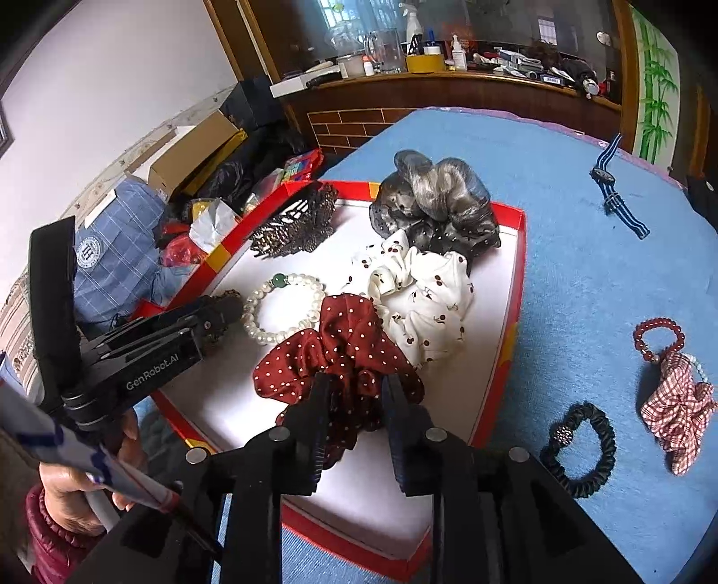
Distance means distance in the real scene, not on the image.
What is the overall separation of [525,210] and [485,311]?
0.142 metres

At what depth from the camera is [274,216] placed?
0.232 meters

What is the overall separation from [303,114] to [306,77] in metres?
0.214

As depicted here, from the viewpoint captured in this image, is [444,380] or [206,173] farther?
[206,173]

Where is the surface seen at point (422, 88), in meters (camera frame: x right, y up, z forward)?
(0.183, 0.597, 0.548)

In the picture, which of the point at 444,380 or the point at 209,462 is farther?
the point at 444,380

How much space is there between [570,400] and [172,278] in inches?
37.00

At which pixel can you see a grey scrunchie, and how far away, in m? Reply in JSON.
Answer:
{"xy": [431, 202], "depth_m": 0.156}

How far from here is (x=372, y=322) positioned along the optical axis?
14.1 cm

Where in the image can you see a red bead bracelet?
(660, 337)

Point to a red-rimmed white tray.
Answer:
(512, 279)

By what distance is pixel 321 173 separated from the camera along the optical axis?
0.863m

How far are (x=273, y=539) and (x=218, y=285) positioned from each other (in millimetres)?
249

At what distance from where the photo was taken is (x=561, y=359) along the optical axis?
0.462 feet

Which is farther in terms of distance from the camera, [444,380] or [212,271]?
[212,271]

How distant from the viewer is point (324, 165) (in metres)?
0.860

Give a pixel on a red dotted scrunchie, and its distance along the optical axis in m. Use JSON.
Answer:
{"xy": [323, 360], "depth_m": 0.140}

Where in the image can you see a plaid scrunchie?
(678,404)

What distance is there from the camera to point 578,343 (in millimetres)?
142

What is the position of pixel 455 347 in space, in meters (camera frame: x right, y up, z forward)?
(0.063, -0.023, 0.163)

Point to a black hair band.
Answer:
(584,449)

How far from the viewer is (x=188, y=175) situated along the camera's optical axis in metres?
0.708

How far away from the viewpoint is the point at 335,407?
0.404 feet
